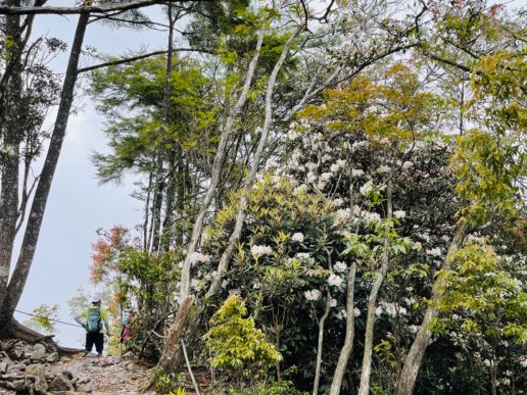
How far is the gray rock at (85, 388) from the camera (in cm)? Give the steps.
Opposite edges: (77, 390), (95, 386)
Actual span ~ 25.7 cm
Span in the image = sqrt((95 - 77)**2 + (390 - 386)**2) = 18 px
Focal length ~ 400 px
Distance = focal length * actual span / span in the image = 400 * 25.7 / 18 = 571.1 cm
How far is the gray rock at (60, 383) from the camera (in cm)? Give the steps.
Opposite edges: (49, 386), (73, 386)
Actual span ~ 34.5 cm
Span in the image = 73 - 49 = 24 px
Distance = focal length * actual span / span in the image = 400 * 34.5 / 24 = 575.0 cm
